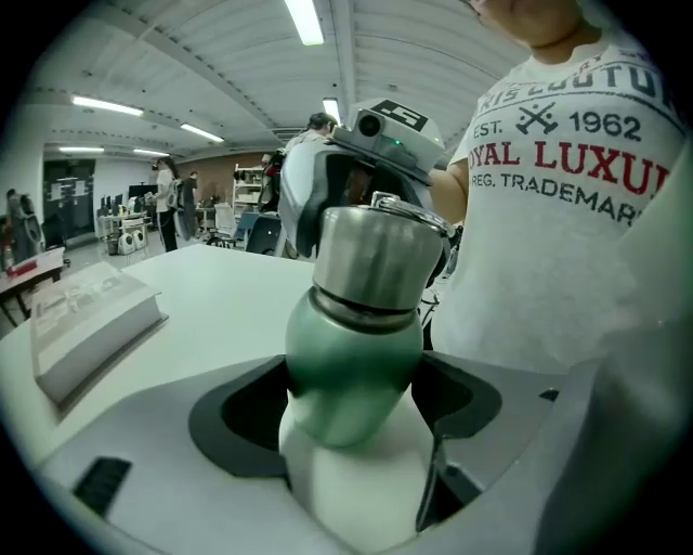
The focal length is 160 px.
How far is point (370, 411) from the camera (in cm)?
8.5
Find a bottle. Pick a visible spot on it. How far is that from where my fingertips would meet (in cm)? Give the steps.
Where the fingertips would meet: pixel (359, 351), depth ≈ 11.0 cm
Bottle: pixel (354, 334), depth ≈ 7.2 cm
Ahead = object depth - fingertip depth = 7.2 - 11.0 = -3.8 cm
Right of the fingertips ≈ -0.5 cm
Down from the fingertips ≈ -2.7 cm
Straight-line distance = sqrt(ahead^2 + right^2 + down^2) = sqrt((-3.8)^2 + (-0.5)^2 + (-2.7)^2) = 4.7 cm
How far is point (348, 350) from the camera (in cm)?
7.2
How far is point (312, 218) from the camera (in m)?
0.061
